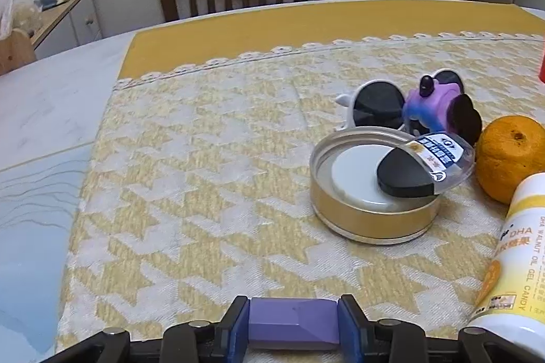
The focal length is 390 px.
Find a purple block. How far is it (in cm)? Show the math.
Location: (294, 324)
Opposite edges: (293, 350), (294, 298)
Size in the image = √((294 - 293)² + (350 - 298)²) = 52 px
True size ≈ 2.0 cm
Distance = focal length × true size / size in the image = 390 × 2.0 / 52 = 15.0 cm
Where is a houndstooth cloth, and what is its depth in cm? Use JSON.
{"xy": [204, 199], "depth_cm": 23.6}
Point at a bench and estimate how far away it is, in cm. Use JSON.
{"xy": [16, 157], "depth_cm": 29.8}
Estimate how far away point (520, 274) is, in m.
0.133
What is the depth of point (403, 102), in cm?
25.7
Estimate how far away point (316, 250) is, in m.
0.203
